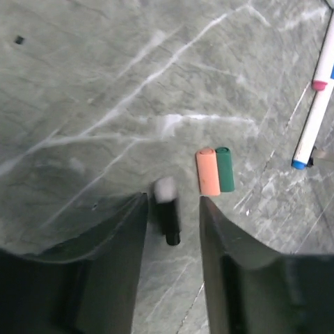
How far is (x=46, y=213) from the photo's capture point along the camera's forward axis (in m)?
0.122

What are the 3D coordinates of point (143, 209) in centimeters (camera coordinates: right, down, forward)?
(-1.2, 2.2, 13.9)

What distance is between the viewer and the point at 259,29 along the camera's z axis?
18.2cm

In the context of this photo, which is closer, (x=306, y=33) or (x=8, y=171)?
(x=8, y=171)

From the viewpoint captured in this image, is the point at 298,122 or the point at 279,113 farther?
the point at 298,122

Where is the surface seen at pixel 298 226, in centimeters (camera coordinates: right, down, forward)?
(15.6, 7.1, 31.4)

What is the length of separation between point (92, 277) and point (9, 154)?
67 mm

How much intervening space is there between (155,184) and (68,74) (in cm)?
7.2

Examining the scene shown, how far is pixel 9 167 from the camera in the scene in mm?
108

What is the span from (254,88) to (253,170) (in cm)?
6.5

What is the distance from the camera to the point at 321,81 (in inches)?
9.50

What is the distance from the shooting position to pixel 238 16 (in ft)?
0.546

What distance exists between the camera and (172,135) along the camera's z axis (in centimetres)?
15.6

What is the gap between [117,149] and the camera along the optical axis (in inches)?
5.36

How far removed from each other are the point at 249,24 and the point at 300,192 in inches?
7.67

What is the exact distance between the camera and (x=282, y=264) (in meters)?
0.033

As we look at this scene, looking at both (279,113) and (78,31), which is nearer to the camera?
(78,31)

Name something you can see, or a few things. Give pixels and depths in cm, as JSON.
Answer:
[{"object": "marbled tabletop", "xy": [66, 91], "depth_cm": 11.5}]
